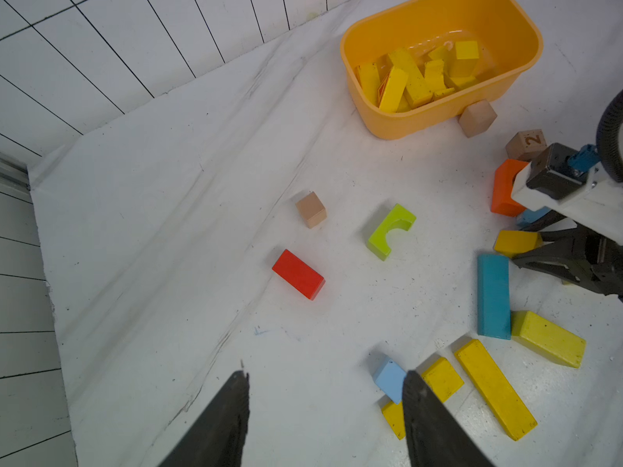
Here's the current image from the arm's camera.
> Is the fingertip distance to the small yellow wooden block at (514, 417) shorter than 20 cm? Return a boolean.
False
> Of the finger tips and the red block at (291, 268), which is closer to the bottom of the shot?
The finger tips
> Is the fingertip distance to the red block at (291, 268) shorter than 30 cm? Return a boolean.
True
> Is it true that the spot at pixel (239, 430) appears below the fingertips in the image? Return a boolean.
True
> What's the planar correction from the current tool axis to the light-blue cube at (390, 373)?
Right 7.6 cm, then down 15.9 cm
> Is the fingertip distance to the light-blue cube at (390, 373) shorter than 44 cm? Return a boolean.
True
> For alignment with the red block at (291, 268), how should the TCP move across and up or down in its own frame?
Left 3.1 cm, then down 8.8 cm
